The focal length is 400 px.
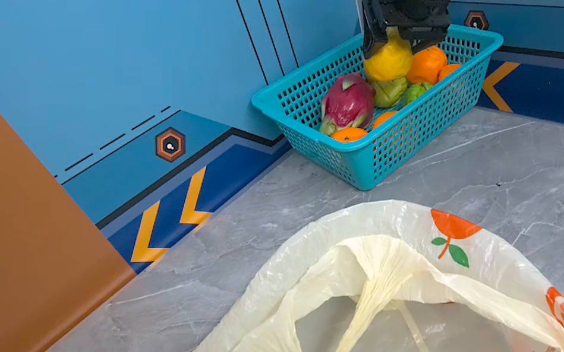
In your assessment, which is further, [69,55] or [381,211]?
[69,55]

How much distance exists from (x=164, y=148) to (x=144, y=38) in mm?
138

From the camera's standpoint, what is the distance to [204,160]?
67.5cm

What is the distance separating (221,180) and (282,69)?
206 mm

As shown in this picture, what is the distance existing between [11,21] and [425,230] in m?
0.469

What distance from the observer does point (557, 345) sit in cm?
18.9

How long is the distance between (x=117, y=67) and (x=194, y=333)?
322 mm

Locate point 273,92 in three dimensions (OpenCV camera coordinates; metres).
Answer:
(-0.006, -0.127, 0.692)

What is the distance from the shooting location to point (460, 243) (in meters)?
0.264

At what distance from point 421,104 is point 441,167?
10.5 cm

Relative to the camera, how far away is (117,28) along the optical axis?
1.840 ft

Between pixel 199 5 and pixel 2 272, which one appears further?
pixel 199 5

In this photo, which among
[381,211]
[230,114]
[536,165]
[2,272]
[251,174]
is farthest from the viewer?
[251,174]

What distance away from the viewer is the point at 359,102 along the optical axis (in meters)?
0.656

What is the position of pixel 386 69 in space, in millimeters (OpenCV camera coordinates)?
(160, -149, 593)

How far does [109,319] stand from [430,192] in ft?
1.479

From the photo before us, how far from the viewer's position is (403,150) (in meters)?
0.579

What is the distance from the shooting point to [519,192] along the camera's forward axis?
478mm

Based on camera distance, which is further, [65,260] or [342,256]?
[65,260]

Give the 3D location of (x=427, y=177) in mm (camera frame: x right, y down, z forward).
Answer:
(217, 1, 563)

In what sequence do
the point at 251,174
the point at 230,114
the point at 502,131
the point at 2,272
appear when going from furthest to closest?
the point at 251,174 > the point at 230,114 > the point at 502,131 > the point at 2,272

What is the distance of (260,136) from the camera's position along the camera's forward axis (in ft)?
2.400

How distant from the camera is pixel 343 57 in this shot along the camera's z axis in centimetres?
74.4
